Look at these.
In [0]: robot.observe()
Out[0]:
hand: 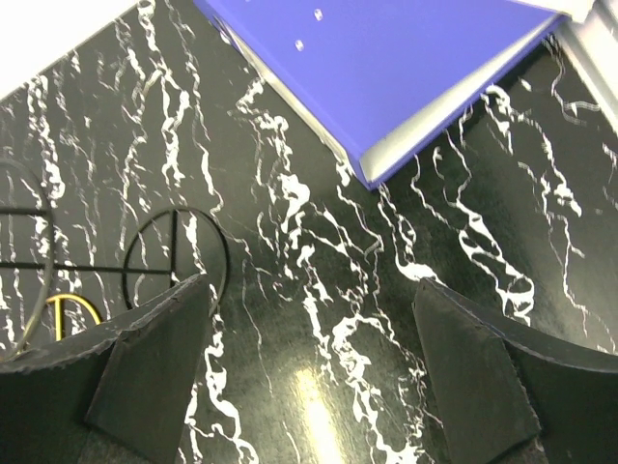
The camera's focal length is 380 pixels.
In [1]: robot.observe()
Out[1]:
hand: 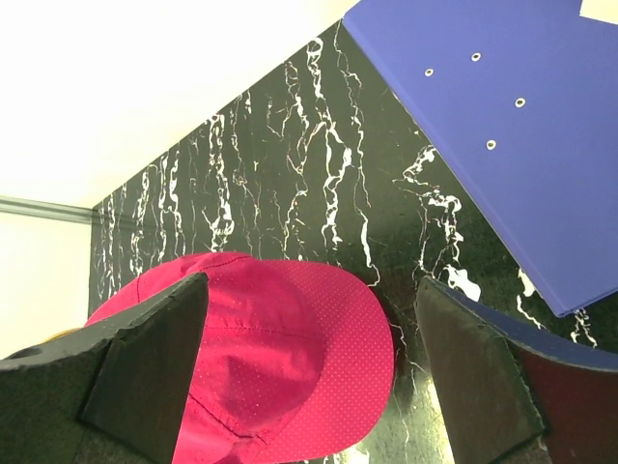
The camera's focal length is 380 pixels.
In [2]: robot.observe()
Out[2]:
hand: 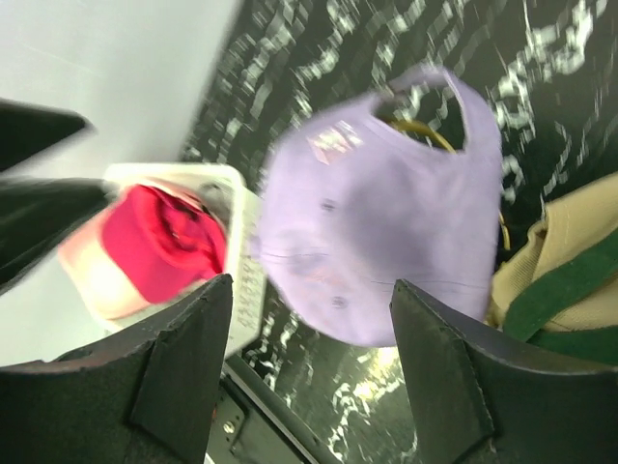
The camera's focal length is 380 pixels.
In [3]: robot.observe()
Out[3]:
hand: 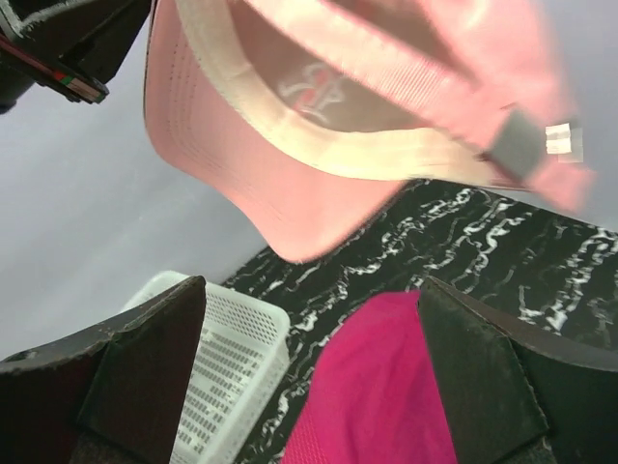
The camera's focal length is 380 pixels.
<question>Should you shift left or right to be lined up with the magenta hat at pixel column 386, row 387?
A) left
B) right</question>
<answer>B)</answer>
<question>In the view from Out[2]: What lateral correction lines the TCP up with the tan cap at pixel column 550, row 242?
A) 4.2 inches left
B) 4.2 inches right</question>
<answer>B)</answer>
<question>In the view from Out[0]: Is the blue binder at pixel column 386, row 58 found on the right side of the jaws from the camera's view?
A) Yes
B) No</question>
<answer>A)</answer>
